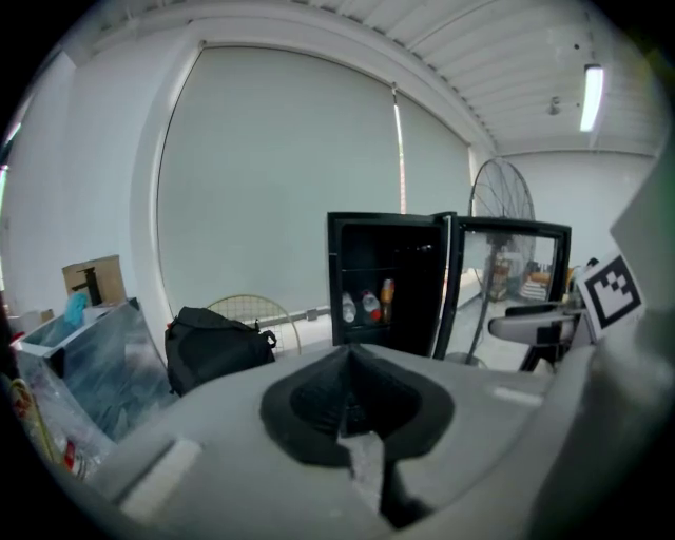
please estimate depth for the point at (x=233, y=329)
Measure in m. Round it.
approx. 0.54 m
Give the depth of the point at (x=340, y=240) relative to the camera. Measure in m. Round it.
approx. 0.41 m
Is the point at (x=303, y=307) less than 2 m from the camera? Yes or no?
yes
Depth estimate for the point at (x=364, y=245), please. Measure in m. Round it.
approx. 0.73 m
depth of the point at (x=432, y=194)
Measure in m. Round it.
approx. 1.40 m
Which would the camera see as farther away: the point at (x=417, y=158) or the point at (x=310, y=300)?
the point at (x=417, y=158)
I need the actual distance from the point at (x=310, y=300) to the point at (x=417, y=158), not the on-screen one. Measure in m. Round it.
approx. 1.56 m
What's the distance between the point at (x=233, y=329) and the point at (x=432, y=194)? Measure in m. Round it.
approx. 1.89 m
